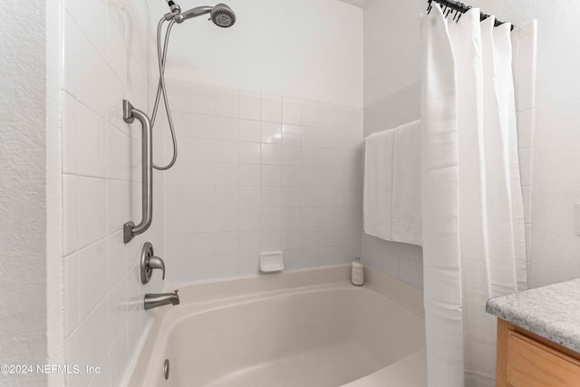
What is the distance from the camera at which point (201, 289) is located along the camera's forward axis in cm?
129

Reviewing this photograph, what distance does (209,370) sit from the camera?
119 centimetres

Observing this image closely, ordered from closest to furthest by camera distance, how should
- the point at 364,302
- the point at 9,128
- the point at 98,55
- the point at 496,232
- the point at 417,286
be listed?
the point at 9,128 → the point at 98,55 → the point at 496,232 → the point at 417,286 → the point at 364,302

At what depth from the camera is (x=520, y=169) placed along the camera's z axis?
82 centimetres

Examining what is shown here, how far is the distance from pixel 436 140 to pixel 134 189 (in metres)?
1.00

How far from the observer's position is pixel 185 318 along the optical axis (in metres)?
1.17

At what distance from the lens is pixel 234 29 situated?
1.36 m

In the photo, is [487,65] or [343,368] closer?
[487,65]

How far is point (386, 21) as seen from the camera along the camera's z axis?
4.87ft

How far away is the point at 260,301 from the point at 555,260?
129 cm

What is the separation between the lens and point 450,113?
2.14 ft

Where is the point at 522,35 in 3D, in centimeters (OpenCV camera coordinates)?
(84, -57, 81)

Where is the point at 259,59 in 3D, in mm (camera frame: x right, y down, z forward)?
(-192, -850, 1430)

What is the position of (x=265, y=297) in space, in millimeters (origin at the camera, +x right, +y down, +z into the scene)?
(-151, 633, 1370)

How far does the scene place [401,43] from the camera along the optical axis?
4.49 feet

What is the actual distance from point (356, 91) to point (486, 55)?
0.97 metres

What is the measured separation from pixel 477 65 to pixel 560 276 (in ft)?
2.41

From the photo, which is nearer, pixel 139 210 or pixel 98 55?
pixel 98 55

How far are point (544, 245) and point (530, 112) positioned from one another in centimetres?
46

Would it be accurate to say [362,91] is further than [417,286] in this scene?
Yes

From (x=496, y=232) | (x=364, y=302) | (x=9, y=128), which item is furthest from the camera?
(x=364, y=302)

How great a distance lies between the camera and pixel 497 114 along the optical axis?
0.74 m

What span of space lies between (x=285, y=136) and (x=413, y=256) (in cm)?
104
